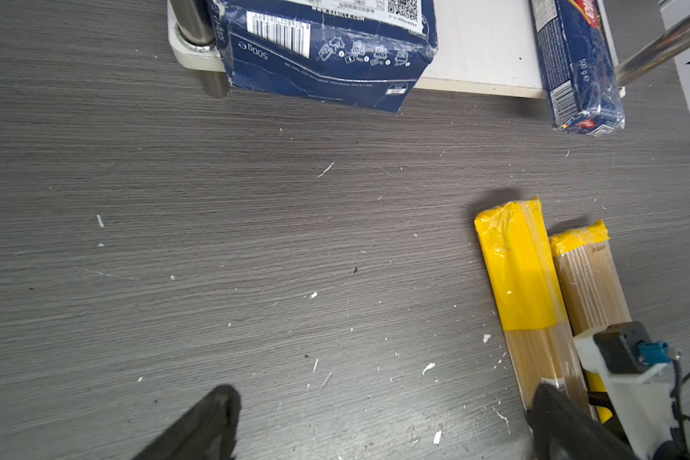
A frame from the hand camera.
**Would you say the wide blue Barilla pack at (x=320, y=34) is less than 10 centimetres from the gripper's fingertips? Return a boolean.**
false

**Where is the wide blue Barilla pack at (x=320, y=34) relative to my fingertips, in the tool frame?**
3.6 centimetres to the left, 10.5 centimetres up, 15.4 centimetres forward

